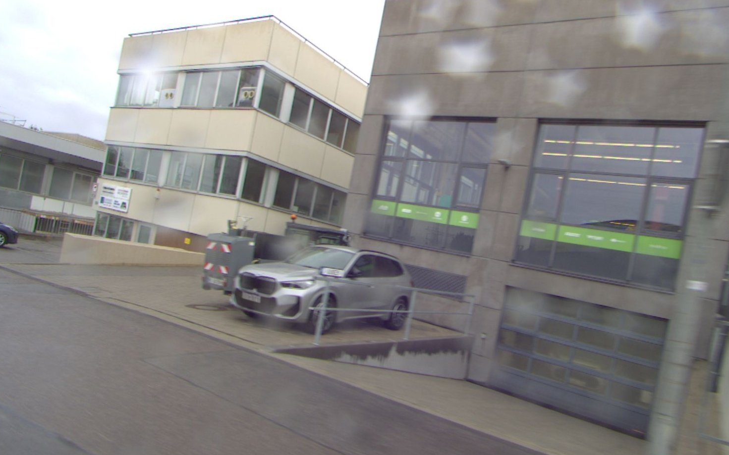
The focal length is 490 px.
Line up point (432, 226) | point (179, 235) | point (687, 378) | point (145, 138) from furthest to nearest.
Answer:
point (145, 138), point (179, 235), point (432, 226), point (687, 378)

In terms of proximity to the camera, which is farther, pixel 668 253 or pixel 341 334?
pixel 668 253

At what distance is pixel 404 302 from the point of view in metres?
11.2

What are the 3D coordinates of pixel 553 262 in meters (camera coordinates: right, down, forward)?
(4.58, 0.82, 11.51)

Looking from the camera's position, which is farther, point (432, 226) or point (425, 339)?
point (432, 226)

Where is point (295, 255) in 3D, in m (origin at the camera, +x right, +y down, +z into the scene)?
(-1.43, 0.57, 10.45)

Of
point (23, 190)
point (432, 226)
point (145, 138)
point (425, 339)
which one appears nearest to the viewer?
point (425, 339)

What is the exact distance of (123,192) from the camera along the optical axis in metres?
22.9

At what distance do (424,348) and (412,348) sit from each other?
59 centimetres

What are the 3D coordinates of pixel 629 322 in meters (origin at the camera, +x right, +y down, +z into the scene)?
(5.86, 2.01, 10.28)

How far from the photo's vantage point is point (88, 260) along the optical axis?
14.5 metres

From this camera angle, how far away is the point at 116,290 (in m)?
11.0

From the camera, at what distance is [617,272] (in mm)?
10610

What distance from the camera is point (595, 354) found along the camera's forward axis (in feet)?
34.7

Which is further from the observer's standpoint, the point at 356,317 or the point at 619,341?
the point at 619,341

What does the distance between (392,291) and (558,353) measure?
4.28 meters

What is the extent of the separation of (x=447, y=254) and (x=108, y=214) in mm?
17397

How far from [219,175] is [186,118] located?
320 centimetres

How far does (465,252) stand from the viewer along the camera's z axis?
12919 millimetres

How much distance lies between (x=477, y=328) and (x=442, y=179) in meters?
7.92

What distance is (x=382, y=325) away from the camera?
1146 centimetres

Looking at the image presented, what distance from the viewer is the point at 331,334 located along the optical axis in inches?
355

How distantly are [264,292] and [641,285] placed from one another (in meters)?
8.03
